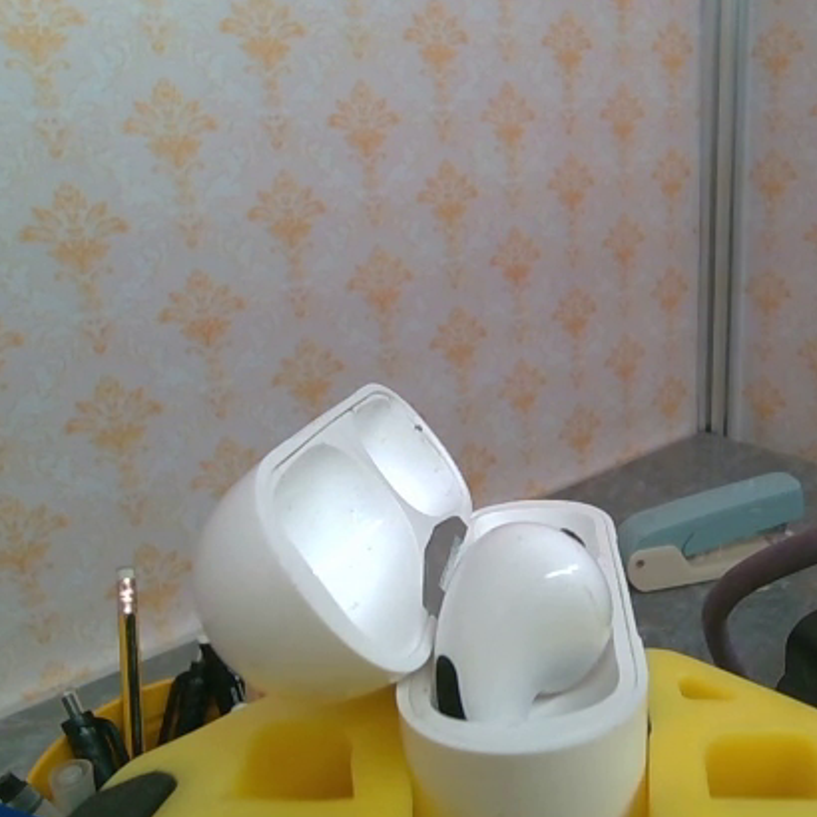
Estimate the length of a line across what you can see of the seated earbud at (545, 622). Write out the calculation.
Real span ≈ 1.5 cm
Edge pixels: (439, 622), (610, 622)
Span in pixels = 610 − 439 = 171 px
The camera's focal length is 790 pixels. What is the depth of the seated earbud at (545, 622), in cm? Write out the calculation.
Distance = focal length × real span / span in pixels = 790 × 1.5 / 171 = 6.9 cm
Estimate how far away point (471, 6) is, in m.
0.642
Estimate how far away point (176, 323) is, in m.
0.543
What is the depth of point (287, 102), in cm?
56.2
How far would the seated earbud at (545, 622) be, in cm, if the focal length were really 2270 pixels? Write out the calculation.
Distance = focal length × real span / span in pixels = 2270 × 1.5 / 171 = 19.9 cm
